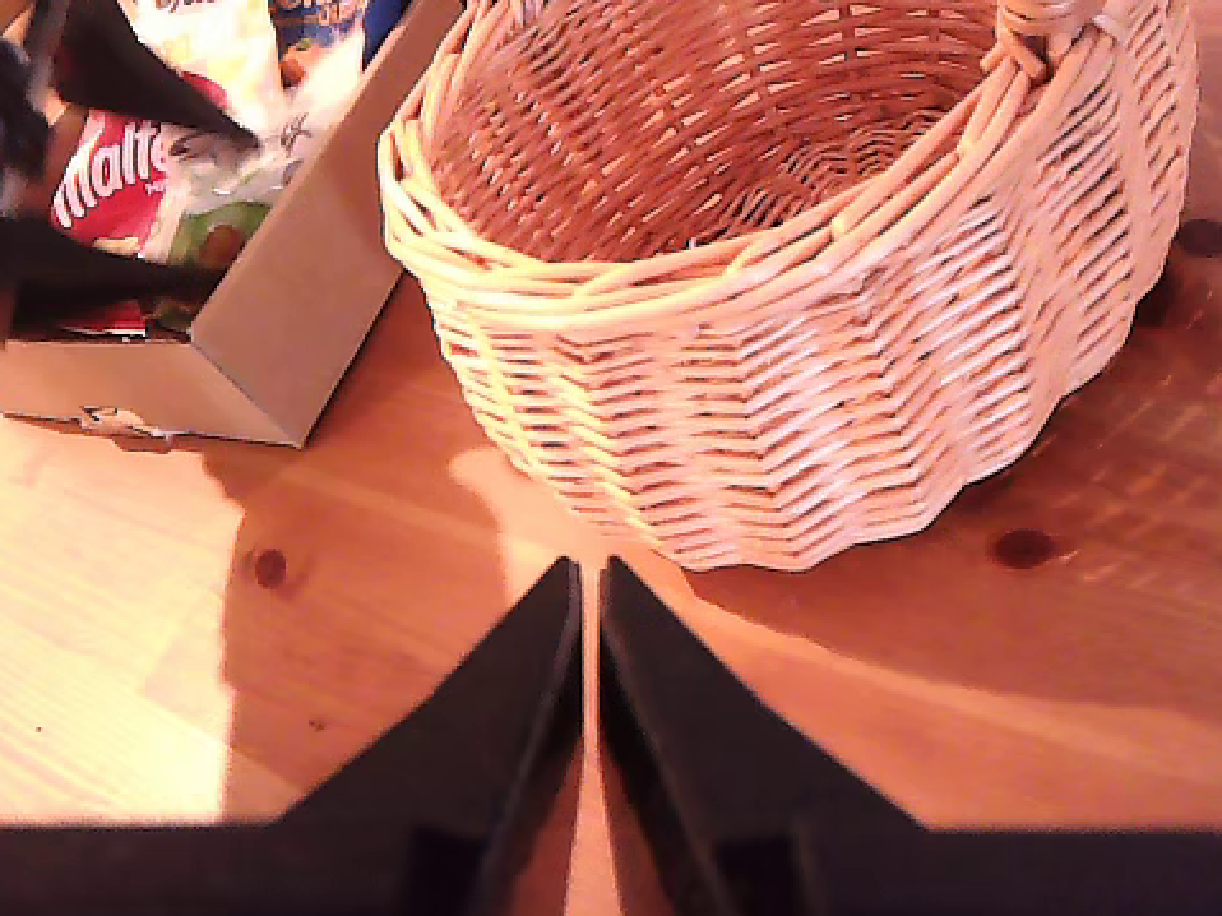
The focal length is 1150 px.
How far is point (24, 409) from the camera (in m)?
0.524
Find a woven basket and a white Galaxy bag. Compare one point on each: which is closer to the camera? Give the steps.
Woven basket: at (838, 348), depth ≈ 24.3 cm
White Galaxy bag: at (197, 1), depth ≈ 54.0 cm
Compare the depths: 24.3 < 54.0
Closer: woven basket
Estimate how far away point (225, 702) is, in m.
0.377
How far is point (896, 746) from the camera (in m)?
0.278
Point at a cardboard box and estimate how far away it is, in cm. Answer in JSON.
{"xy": [287, 294], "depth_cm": 43.2}
